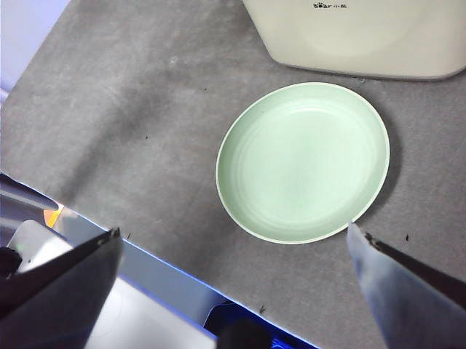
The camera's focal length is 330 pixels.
1. Width of the plate at [302, 161] please. [centimetres] Digits only.
19.5
2. Which of the toaster at [364, 36] and the plate at [302, 161] is at the front, depth-wise?
toaster
